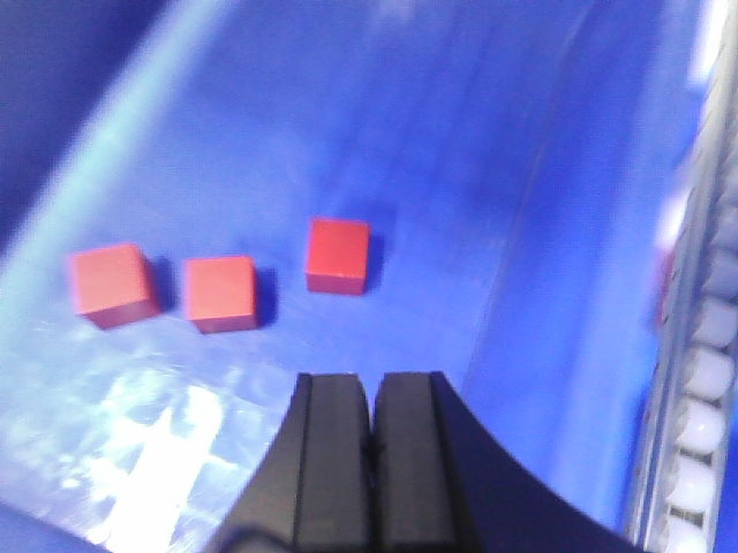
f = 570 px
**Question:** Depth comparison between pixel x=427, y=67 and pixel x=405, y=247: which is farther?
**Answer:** Pixel x=427, y=67 lies farther out.

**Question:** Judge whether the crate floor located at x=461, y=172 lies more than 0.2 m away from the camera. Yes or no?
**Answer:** Yes.

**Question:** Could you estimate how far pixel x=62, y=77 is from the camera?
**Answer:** About 0.37 m from the camera.

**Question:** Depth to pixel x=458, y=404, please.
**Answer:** Close to 0.10 m.

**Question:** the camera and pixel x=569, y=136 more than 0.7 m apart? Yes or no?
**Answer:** No.

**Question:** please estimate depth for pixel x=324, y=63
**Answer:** Its depth is about 0.45 m.

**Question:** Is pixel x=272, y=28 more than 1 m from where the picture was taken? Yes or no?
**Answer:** No.

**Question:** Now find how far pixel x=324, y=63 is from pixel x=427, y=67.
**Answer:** That's roughly 0.08 m.

